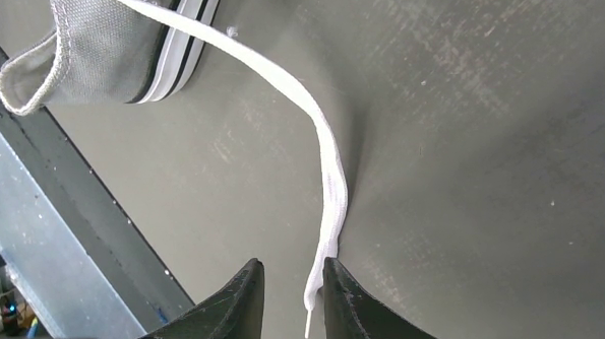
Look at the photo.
Would moving the gripper 16cm in its pointing direction leave it still before the shoe at pixel (105, 52)?
No.

Sideways, where's the shoe at pixel (105, 52) compared to the fingertips in centimeters?
7.4cm to the left to line up with the shoe at pixel (105, 52).

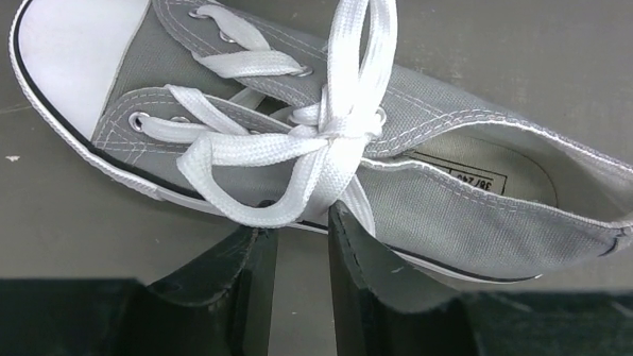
Would moving the gripper 7cm in its pointing direction leave it still before the shoe?
No.

Sideways, where's the shoe compared to the fingertips in centimeters?
3.3cm to the left to line up with the shoe.

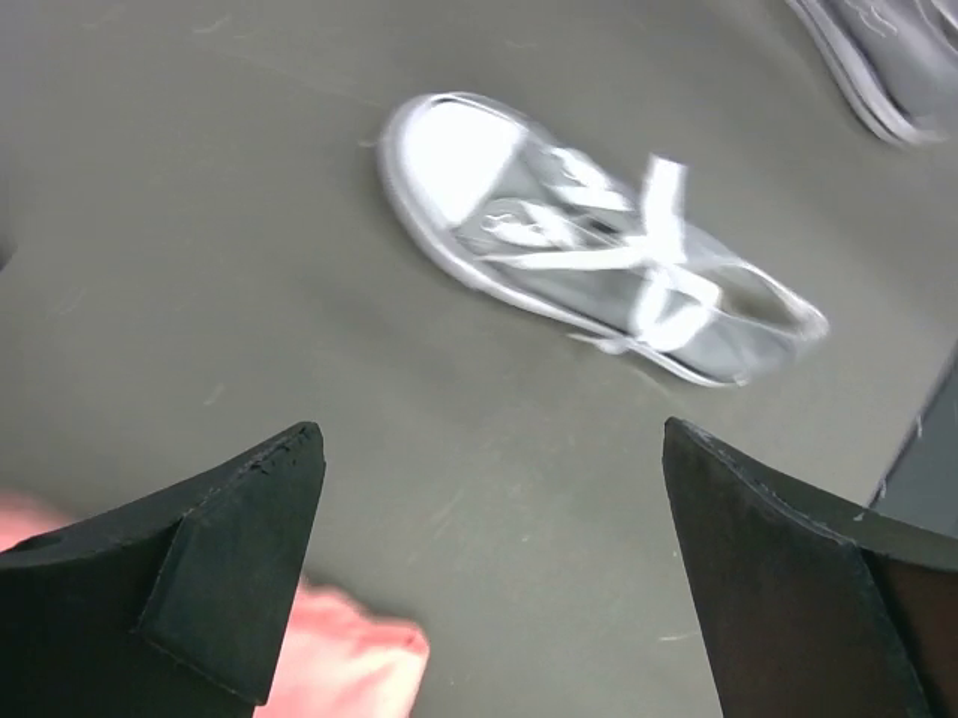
Would moving the gripper 10cm in its pointing direction leave it still before the shoe at pixel (520, 217)?
Yes.

Sideways, where's the shoe at pixel (520, 217) compared to the fingertips in centimeters?
1.5cm to the right to line up with the shoe at pixel (520, 217).

